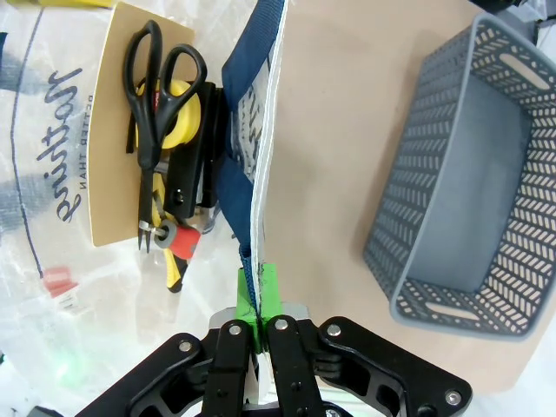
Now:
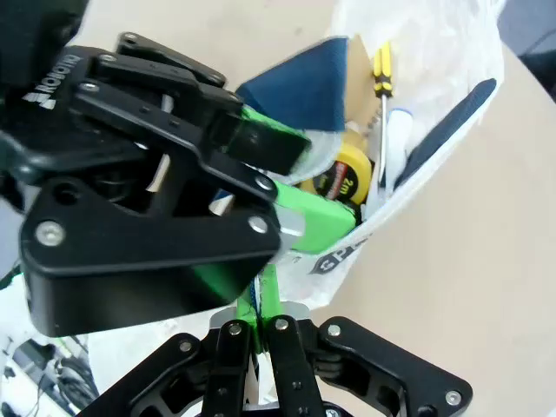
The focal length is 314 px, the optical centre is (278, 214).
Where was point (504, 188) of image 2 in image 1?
[385, 72]
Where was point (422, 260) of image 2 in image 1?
[324, 180]
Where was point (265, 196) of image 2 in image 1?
moved
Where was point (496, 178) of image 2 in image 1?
[371, 66]
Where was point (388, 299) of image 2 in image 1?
[307, 234]
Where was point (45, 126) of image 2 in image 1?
moved
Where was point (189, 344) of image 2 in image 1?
on the gripper
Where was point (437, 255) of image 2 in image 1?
[338, 169]
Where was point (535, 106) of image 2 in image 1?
out of view
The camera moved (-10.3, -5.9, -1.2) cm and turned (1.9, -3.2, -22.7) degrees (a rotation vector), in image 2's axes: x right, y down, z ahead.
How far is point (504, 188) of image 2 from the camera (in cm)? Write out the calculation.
Match in image 1: (385, 72)
Lens distortion: too large to triangulate
Depth ≈ 34.5 cm
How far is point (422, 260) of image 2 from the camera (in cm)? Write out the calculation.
Match in image 1: (324, 180)
Lens distortion: too large to triangulate
Depth ≈ 37.0 cm
